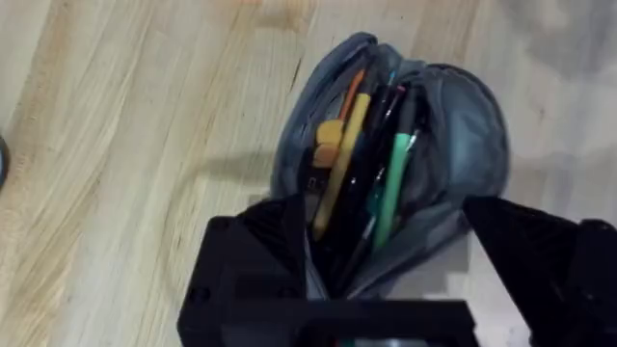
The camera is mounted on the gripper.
depth to point (167, 61) ... 12 in
point (542, 152) distance from viewpoint ... 12 in
true distance point (80, 19) to point (246, 205) ... 9 in
depth at point (160, 50) ... 12 in
depth of point (80, 19) ... 12 in
camera range to point (77, 141) ... 12 in
point (187, 279) distance from viewpoint ... 12 in
point (246, 205) z distance from camera ... 12 in
